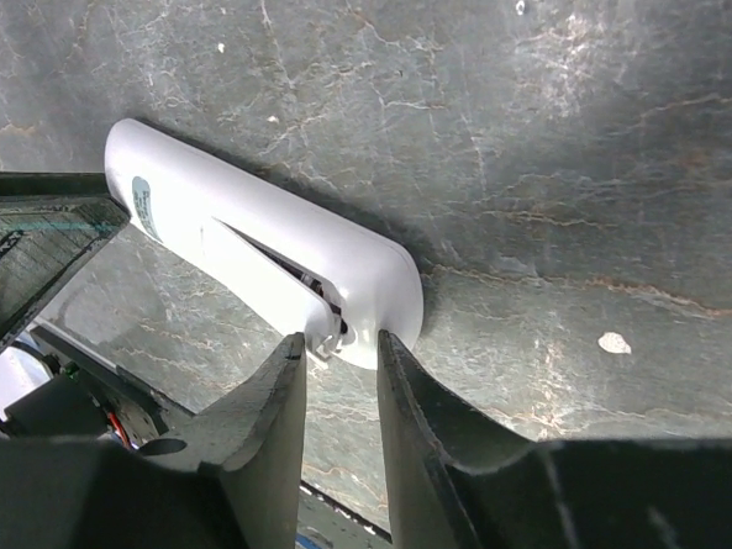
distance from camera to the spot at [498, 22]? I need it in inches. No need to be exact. About 4 in
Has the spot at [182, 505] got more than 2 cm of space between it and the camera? Yes
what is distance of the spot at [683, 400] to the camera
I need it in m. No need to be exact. About 0.13 m
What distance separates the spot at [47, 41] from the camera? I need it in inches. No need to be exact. About 9 in
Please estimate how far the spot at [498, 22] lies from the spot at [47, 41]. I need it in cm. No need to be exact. About 20 cm
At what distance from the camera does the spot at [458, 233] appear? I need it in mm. About 140 mm
